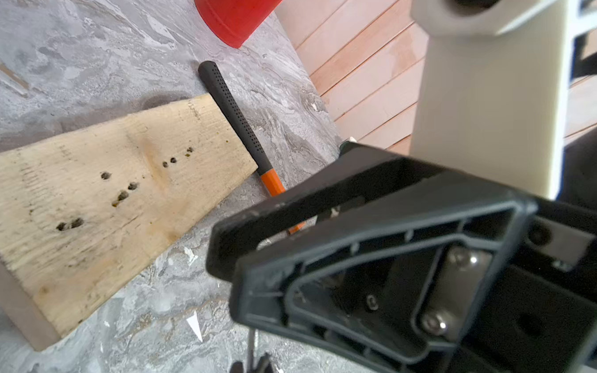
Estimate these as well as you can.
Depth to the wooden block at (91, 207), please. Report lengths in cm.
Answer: 13.5 cm
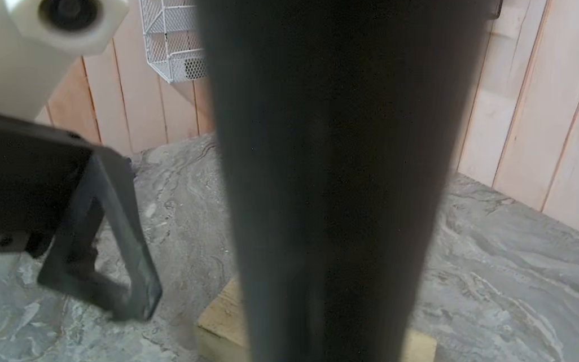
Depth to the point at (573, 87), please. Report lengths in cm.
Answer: 47.1 cm
